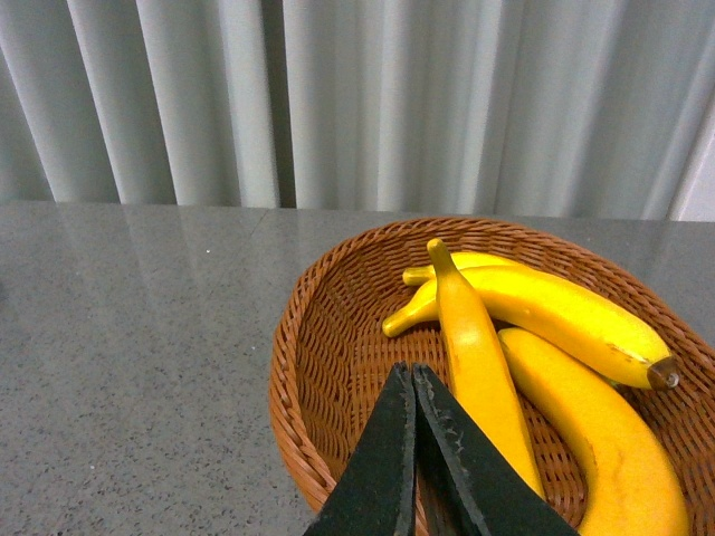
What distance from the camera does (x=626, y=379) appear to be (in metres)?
0.236

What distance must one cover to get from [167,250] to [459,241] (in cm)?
32.9

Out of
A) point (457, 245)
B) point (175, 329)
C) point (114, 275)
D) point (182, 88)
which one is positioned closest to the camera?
point (175, 329)

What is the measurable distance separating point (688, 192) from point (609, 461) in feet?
1.749

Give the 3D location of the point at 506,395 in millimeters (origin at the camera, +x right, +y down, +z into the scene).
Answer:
(79, 66, 237)

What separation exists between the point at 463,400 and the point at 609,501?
77 millimetres

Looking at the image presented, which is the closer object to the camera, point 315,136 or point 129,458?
point 129,458

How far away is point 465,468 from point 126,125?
66.2 cm

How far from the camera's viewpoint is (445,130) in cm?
60.7

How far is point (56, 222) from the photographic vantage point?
577mm

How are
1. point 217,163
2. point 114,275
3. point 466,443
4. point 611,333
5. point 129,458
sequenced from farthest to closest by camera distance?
point 217,163, point 114,275, point 129,458, point 611,333, point 466,443

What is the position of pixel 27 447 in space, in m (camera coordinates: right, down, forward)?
(-0.206, 0.108, 0.275)

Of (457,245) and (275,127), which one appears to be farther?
(275,127)

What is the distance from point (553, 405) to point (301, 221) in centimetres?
41.0

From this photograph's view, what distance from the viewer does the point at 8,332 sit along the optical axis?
37.4cm

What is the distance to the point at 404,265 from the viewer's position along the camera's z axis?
16.19 inches

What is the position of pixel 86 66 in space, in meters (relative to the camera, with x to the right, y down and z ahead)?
(-0.335, -0.255, 0.542)

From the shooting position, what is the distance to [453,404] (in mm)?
79

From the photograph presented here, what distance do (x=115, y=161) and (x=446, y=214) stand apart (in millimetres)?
465

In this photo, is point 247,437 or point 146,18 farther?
point 146,18

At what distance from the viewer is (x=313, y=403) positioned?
25.3cm

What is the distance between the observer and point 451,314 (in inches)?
11.31

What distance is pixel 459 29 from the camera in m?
0.538
